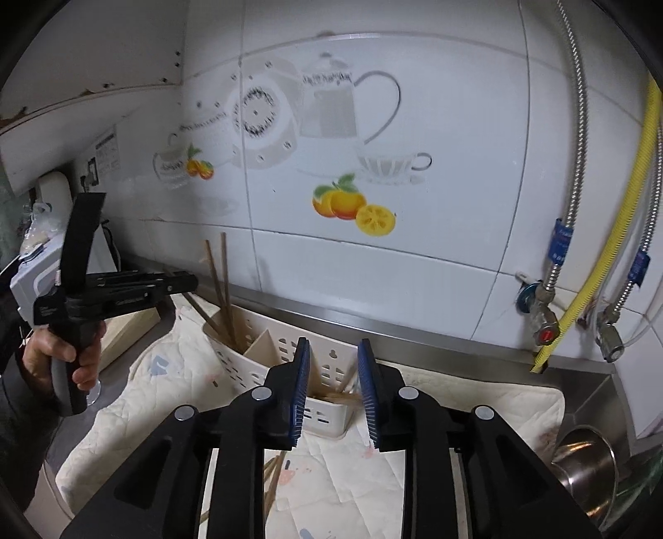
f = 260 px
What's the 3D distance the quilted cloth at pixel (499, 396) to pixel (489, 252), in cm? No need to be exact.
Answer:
~22 centimeters
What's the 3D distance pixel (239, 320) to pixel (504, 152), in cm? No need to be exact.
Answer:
~38 centimeters
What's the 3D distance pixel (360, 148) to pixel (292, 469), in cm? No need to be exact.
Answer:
~40 centimeters
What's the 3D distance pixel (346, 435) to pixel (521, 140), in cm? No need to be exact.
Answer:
~42 centimeters
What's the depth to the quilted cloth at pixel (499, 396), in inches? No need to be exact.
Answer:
It's 12 inches away.
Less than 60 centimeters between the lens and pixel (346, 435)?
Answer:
Yes.
